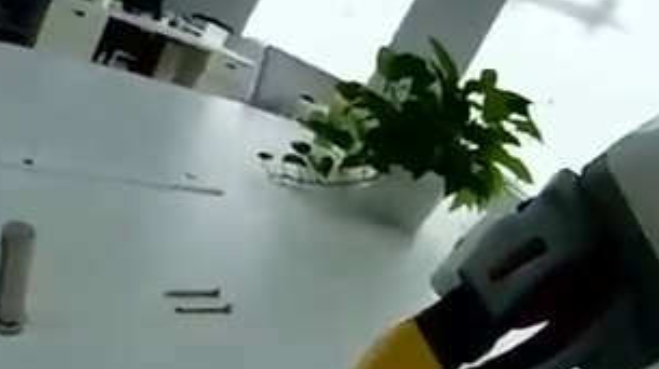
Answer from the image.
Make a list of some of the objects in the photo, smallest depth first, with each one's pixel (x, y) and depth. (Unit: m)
1. green potted plant: [415, 137]; 0.788 m
2. gray chair: [286, 80]; 1.713 m

